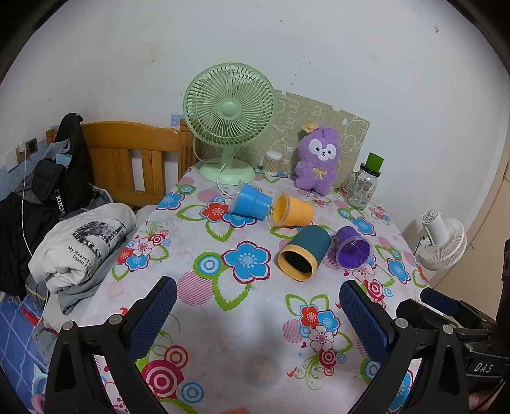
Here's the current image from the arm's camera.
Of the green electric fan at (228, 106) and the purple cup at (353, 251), the green electric fan is taller.
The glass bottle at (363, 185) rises 179 millimeters from the work surface.
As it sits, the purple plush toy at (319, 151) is 186 millimeters tall.
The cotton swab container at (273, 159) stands 72 millimeters high.
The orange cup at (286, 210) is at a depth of 383 millimeters.
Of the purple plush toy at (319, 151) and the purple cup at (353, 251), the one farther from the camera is the purple plush toy.
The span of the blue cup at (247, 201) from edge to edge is 80 millimeters.
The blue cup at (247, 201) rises 67 millimeters from the work surface.
